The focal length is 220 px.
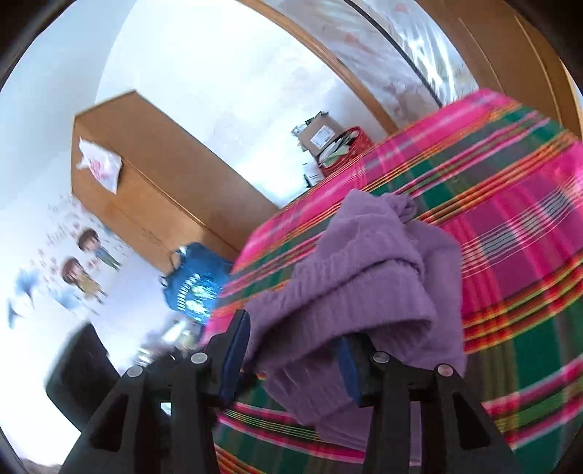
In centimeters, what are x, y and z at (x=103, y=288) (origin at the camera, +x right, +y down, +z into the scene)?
(-138.9, 24.0, 122.6)

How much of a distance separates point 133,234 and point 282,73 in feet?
4.726

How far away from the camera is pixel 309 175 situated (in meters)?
1.223

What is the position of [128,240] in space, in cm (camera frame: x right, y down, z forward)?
(-125.3, -11.9, 141.5)

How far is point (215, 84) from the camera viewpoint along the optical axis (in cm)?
100.9

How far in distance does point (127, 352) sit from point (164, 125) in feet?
5.261

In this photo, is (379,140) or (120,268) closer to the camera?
(379,140)

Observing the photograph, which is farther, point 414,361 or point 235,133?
point 235,133

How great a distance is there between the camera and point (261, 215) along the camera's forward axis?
4.892 feet

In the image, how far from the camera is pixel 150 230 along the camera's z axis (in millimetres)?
1242

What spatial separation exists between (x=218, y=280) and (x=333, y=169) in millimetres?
737

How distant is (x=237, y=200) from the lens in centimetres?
138.1

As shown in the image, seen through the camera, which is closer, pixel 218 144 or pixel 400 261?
pixel 400 261

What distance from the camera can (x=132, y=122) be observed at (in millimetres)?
943

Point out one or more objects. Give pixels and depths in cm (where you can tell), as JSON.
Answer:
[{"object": "wooden cabinet", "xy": [153, 182], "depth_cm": 97.9}, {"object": "sweater", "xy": [364, 277]}, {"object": "blue bag", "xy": [197, 281], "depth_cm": 81.9}]

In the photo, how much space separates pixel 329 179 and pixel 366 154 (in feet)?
0.356

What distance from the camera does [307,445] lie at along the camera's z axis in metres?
0.147

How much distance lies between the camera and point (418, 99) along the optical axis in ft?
3.307
